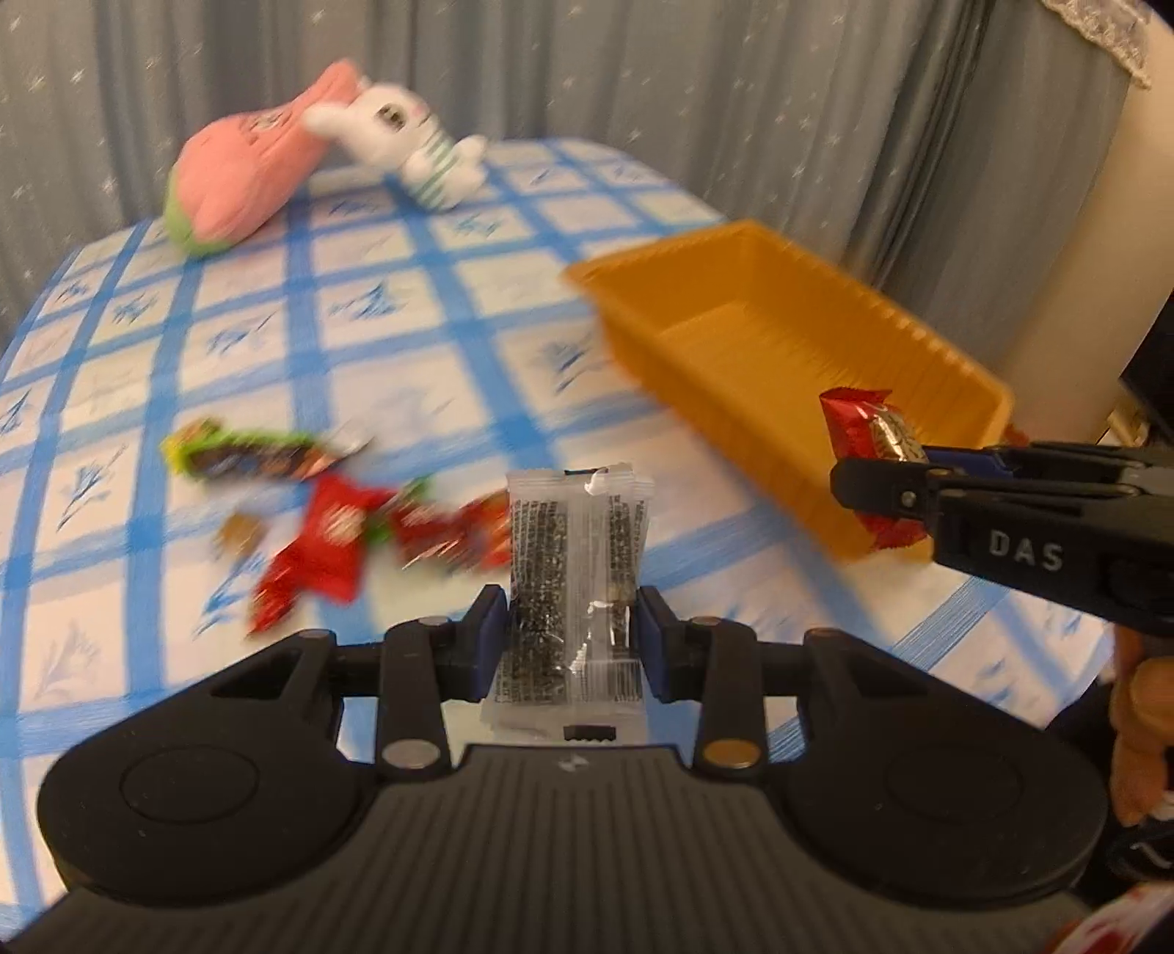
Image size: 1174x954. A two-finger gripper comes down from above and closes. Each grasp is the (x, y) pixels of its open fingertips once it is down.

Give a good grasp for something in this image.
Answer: [[214, 528], [274, 545]]

